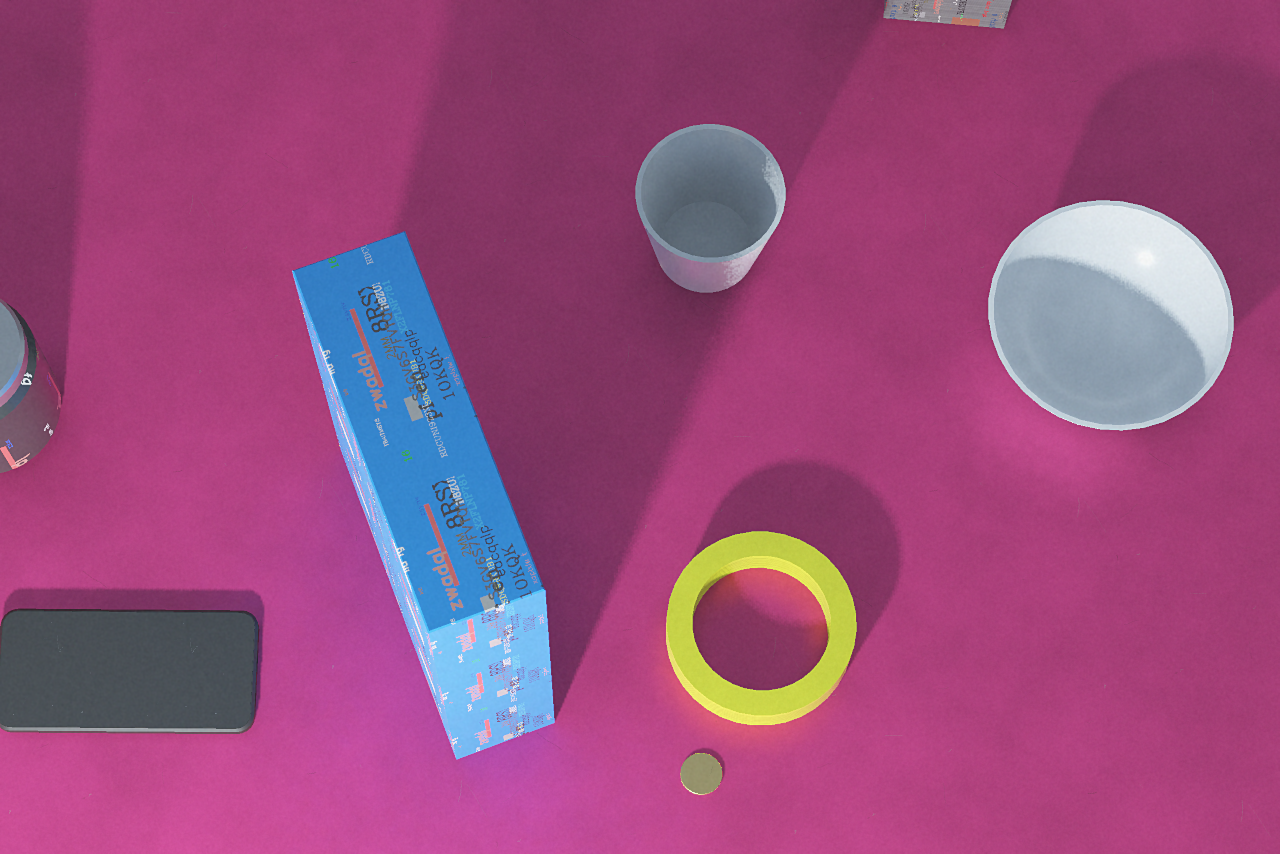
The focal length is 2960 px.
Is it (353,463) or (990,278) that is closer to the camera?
(353,463)

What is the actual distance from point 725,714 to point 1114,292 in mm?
337

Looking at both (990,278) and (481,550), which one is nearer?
(481,550)

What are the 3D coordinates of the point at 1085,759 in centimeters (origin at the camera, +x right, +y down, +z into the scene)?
(24.4, 18.2, 162.0)

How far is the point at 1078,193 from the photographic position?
67.97 inches

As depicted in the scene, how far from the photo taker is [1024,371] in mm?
1671

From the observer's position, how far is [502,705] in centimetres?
153.9

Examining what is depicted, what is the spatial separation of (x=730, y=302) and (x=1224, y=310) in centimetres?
27.9

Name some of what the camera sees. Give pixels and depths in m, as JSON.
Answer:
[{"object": "phone", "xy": [128, 671], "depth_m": 1.621}]

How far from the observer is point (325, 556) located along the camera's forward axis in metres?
1.652

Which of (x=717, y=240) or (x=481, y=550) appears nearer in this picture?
(x=481, y=550)

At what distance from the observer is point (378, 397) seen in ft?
4.559

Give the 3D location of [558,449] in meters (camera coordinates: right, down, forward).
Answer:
(-0.046, 0.013, 1.673)

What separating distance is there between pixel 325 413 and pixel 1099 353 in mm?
442

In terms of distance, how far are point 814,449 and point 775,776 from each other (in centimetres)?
18.9

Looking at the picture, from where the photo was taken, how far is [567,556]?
1653 millimetres

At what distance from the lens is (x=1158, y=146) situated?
68.37 inches

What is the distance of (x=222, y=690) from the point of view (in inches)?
63.72
